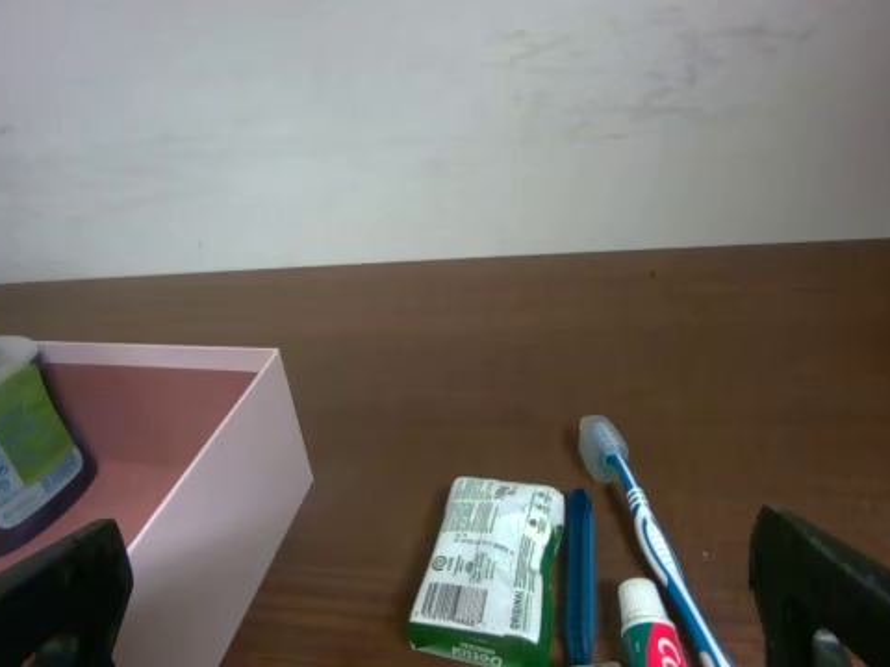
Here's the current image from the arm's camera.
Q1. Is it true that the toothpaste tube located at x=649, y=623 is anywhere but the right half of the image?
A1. no

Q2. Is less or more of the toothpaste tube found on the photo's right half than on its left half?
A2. more

